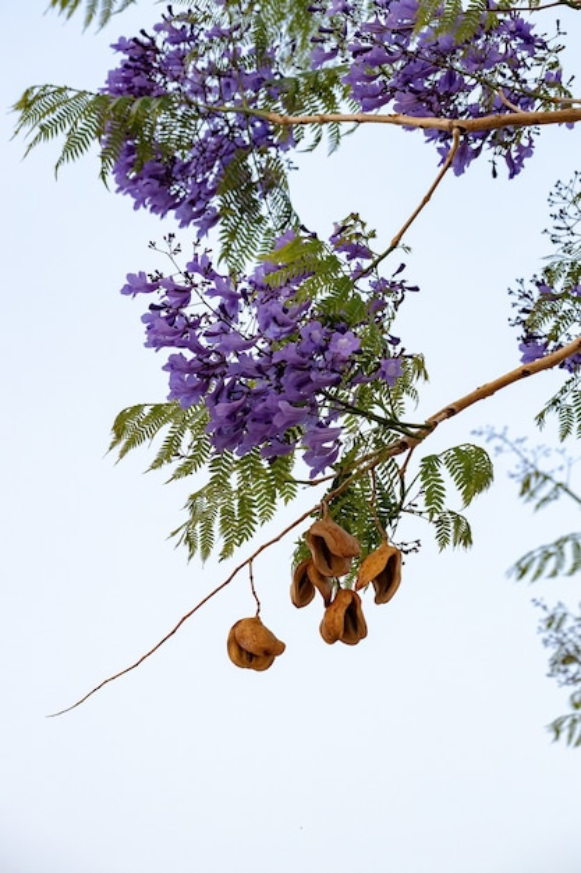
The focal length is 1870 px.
Going straight from the cluster of seed pods located at [329, 589] to the hanging seed pod located at [381, 572] covers 0.06 m.
In this photo, of the point at [293, 109] and the thin twig located at [187, 615], the more distant one is the point at [293, 109].
Measured point to point, the point at [293, 109] and the thin twig located at [187, 615] are 0.70 m apart.
From the viewpoint of this photo, the point at [231, 96] is 2.17 m away.
